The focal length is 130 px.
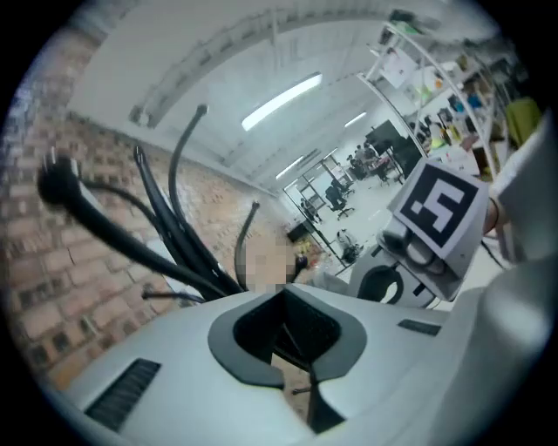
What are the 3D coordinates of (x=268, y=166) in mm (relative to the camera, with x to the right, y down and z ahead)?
(-294, -1347, 3042)

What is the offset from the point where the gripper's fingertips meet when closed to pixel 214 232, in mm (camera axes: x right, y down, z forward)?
(-412, 8, 642)

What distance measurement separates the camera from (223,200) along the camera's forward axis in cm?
114.1

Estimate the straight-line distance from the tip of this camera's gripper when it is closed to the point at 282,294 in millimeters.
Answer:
14

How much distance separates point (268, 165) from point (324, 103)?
75.11 inches

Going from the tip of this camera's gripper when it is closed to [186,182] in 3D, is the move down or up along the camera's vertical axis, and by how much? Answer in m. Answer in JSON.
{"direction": "up", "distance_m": 0.330}

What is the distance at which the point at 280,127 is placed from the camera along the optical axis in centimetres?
216.5

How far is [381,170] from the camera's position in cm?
301.0

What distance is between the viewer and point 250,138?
1946mm

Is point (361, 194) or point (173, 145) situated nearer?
point (173, 145)

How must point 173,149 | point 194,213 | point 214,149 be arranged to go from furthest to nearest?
point 214,149 > point 173,149 > point 194,213

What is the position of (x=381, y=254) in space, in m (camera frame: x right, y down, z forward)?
(0.116, 0.038, 0.127)

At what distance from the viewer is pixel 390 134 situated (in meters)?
2.253

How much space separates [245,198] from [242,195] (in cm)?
6.2

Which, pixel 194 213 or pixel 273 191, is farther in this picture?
pixel 273 191

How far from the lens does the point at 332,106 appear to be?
236.9 cm

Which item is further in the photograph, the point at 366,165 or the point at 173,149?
the point at 366,165

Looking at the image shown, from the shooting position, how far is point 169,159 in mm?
724

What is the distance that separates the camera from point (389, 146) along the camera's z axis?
2.411m

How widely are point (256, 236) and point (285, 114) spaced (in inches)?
83.01

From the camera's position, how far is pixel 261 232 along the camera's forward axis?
4.859 feet

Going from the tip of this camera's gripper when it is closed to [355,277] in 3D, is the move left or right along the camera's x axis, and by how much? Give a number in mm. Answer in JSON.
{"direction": "right", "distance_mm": 86}

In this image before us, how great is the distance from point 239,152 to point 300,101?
4.462 ft

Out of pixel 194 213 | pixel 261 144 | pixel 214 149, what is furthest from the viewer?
pixel 261 144

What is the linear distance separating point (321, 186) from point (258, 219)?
8.509ft

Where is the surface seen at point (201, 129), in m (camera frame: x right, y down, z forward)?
(-0.901, -1.070, 1.193)

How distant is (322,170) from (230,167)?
2616 millimetres
